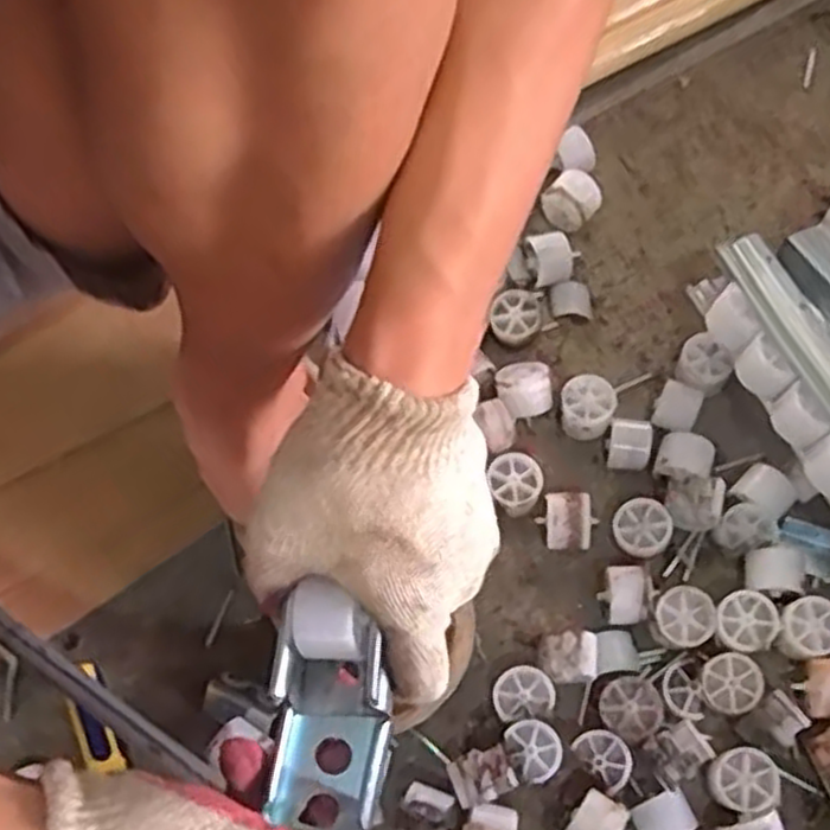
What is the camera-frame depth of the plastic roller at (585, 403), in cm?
58.4
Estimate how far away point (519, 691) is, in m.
0.522
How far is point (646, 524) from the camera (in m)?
0.545
